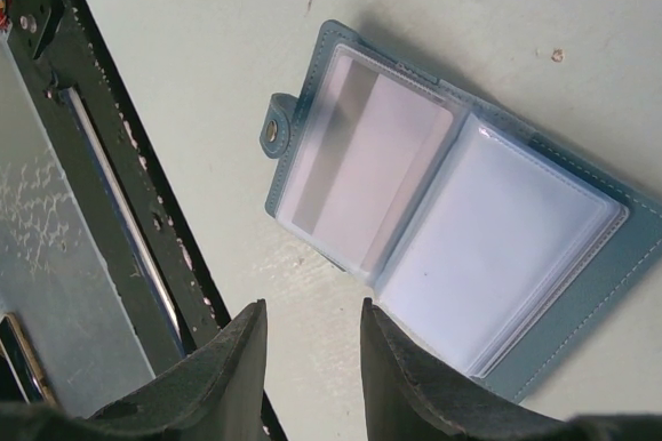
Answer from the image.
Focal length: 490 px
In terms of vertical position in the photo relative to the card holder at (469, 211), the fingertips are further down.
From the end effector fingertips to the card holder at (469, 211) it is 3.3 inches.
